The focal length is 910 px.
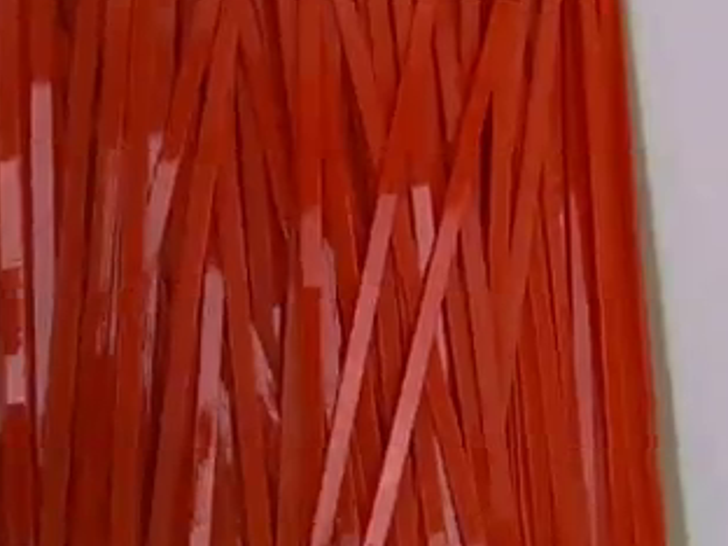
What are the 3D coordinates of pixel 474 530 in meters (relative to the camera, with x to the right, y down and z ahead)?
(0.030, 0.070, 0.250)

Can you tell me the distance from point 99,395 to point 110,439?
1.2 cm

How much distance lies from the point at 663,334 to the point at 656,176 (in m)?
0.053

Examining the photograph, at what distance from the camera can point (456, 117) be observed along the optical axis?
0.858 feet

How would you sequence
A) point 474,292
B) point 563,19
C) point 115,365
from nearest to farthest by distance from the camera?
point 115,365, point 474,292, point 563,19

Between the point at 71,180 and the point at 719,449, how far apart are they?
21.3cm

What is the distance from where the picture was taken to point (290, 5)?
0.818 ft

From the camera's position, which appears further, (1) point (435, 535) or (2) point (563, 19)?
(2) point (563, 19)

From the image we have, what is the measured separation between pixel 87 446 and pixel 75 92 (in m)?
0.090

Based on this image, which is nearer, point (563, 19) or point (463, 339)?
point (463, 339)

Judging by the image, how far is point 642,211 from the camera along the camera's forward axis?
0.278 metres

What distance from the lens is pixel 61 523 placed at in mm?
229

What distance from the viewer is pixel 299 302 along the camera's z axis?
0.796ft

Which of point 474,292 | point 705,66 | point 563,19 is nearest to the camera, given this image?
point 474,292

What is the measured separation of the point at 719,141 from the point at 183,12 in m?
0.181

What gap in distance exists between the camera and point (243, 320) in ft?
0.790

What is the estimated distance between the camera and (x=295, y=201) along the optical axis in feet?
0.804

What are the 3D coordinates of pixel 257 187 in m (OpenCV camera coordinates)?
(-0.028, -0.023, 0.246)

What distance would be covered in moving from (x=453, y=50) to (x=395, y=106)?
26 millimetres

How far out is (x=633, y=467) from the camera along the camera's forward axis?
27.0 centimetres

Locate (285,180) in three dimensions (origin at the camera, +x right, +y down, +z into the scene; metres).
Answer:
(-0.021, -0.025, 0.248)

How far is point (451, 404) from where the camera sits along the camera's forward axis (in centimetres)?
25.2

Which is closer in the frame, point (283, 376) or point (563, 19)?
point (283, 376)
